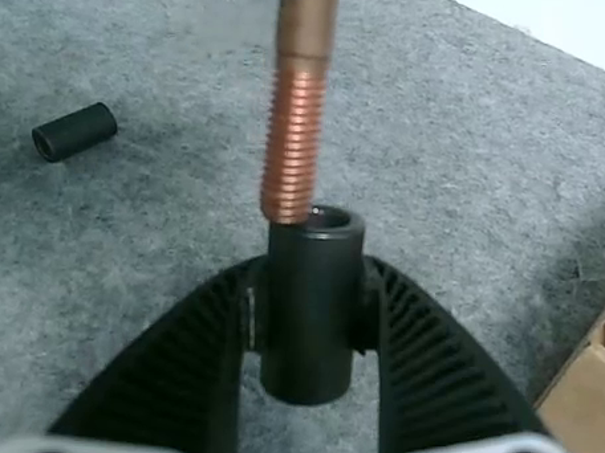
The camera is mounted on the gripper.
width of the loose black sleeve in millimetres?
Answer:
19
